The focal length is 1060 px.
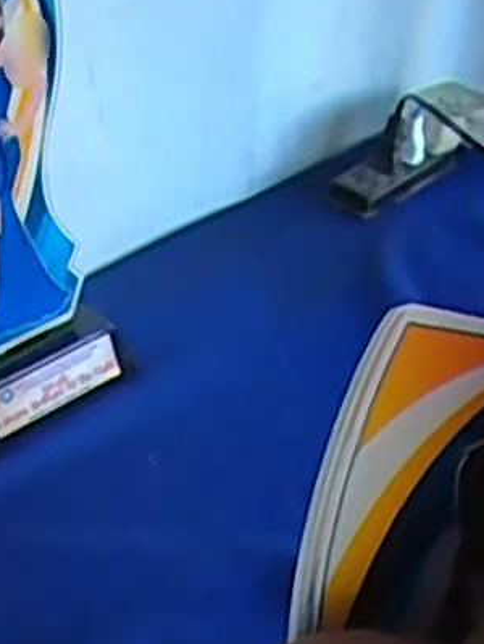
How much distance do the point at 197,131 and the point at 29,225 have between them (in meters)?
0.254

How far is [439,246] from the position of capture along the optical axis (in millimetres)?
872

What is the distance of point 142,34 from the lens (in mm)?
793

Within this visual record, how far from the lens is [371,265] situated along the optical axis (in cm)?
84.2

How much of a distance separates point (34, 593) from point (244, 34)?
0.485 m

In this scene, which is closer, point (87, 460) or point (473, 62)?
point (87, 460)

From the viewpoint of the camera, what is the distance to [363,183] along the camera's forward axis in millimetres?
875

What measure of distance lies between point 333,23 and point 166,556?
0.520m

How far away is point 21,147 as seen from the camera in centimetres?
62.1

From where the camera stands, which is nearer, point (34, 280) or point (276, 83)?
point (34, 280)

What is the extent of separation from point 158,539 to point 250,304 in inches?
9.53

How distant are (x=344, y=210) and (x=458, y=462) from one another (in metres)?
0.683

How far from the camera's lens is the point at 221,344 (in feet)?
2.407

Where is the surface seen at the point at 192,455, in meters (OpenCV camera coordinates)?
(-0.030, 0.083, 0.647)

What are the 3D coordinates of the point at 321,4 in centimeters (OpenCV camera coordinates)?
(6.1, -25.0, 89.0)

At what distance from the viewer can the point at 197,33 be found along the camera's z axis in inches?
32.54

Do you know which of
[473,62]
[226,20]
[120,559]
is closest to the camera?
[120,559]

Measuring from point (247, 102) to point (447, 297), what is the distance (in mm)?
225

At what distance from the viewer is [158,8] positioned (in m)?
0.797

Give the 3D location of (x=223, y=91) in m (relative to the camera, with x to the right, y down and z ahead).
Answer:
(-0.016, -0.181, 0.872)

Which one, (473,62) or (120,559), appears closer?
(120,559)

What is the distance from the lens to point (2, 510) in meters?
0.613

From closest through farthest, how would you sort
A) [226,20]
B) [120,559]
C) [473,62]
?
[120,559]
[226,20]
[473,62]
